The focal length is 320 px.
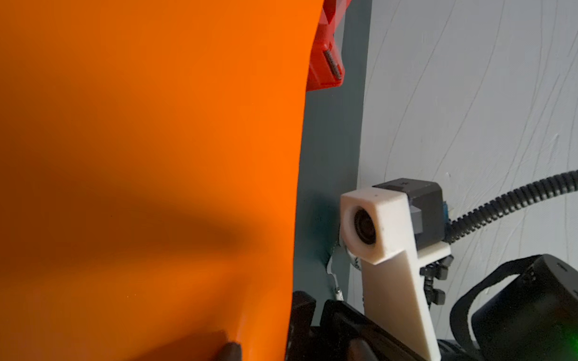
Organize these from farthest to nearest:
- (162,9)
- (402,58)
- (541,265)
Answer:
1. (402,58)
2. (541,265)
3. (162,9)

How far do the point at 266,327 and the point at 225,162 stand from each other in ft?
0.20

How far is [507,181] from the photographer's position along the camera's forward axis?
0.52 meters

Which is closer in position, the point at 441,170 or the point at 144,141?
the point at 144,141

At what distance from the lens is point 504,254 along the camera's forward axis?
52.0 cm

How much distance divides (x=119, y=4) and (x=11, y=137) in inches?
1.22

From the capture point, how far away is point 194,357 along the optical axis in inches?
3.69

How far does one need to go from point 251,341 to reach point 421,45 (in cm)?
61.6

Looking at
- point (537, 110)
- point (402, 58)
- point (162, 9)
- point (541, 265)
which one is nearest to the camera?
point (162, 9)

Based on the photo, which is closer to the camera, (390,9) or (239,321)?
(239,321)

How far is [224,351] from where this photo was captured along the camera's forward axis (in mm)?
92

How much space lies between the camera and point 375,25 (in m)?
0.62

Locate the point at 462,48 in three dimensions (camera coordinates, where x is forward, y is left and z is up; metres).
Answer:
(0.564, -0.311, 0.220)

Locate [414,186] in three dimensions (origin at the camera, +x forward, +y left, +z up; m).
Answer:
(0.162, -0.064, -0.003)

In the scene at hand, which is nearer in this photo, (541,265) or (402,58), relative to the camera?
(541,265)

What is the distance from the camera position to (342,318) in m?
0.19

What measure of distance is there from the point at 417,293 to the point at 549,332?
0.08m

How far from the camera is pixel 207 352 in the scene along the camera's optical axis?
97mm

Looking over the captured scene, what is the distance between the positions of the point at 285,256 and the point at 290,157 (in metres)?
0.04

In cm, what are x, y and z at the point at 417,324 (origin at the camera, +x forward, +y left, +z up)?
(15.3, -6.2, -6.6)

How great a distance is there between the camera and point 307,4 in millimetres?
115

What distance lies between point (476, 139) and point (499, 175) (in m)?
0.07

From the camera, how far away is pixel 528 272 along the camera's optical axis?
181 millimetres
